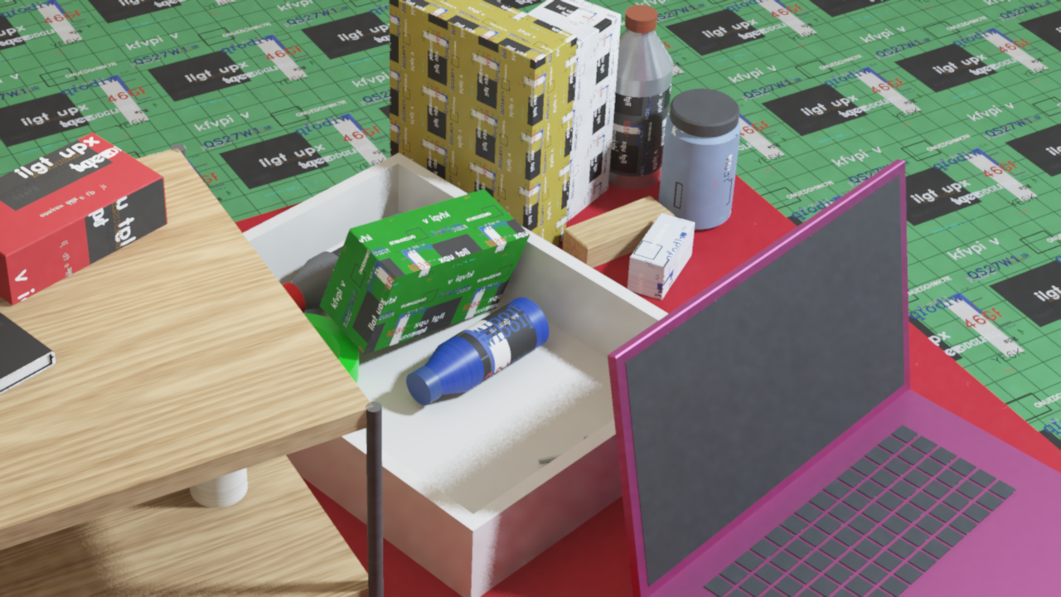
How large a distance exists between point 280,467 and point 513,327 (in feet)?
1.233

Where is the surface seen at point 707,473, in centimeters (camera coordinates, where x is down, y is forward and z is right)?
(13.3, 157.0, 13.4)

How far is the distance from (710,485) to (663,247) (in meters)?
0.345

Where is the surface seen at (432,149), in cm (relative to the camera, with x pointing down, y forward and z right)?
(-13.7, 190.3, -9.0)

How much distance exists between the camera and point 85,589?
1328mm

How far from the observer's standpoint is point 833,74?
400.8cm

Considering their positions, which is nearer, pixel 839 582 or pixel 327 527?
pixel 327 527

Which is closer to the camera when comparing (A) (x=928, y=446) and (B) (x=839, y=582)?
(B) (x=839, y=582)

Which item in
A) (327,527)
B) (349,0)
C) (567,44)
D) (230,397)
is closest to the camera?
(230,397)

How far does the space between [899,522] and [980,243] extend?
2.029 m

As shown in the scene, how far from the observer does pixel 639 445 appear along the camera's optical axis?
1.495m

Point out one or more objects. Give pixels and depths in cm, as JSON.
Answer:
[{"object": "block", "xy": [612, 232], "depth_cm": 190.2}, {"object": "box", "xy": [486, 103], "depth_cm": 182.6}]

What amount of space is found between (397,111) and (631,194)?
0.813 ft

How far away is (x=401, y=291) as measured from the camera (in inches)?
67.09

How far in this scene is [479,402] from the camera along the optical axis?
1.741 metres

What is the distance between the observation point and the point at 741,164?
374.7 centimetres

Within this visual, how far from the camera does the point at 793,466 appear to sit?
5.442 ft

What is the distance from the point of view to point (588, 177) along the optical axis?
1.959 metres
